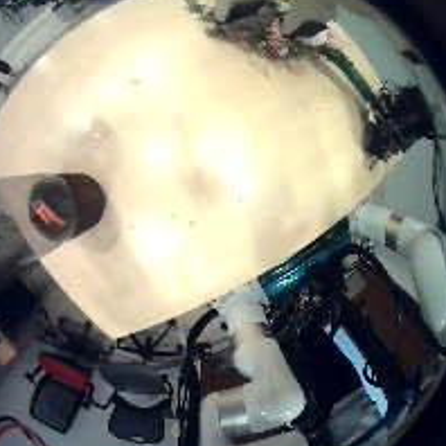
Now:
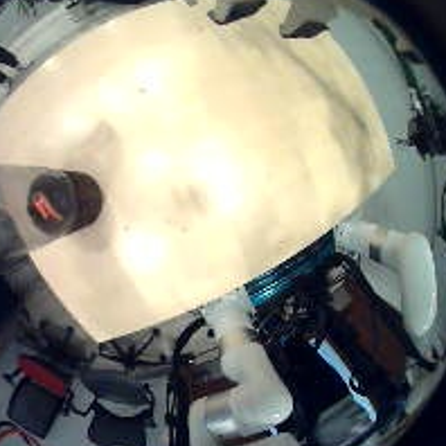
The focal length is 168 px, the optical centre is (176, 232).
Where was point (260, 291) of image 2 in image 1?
[273, 282]
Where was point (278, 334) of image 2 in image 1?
[292, 323]
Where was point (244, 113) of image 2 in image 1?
[246, 97]
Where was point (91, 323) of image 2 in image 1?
[103, 321]
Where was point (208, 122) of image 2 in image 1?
[208, 110]
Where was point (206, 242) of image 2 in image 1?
[214, 235]
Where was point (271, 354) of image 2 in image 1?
[285, 346]
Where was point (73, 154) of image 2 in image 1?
[72, 155]
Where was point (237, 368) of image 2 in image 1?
[250, 364]
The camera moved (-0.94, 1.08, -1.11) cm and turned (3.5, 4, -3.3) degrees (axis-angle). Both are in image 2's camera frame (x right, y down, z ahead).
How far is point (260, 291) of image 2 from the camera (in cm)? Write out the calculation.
In image 1: (273, 282)
Lens distortion: too large to triangulate
Depth by eye ≈ 43.6 cm
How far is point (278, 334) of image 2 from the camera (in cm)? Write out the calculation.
In image 1: (292, 323)
Lens distortion: too large to triangulate
Depth by eye ≈ 53.0 cm
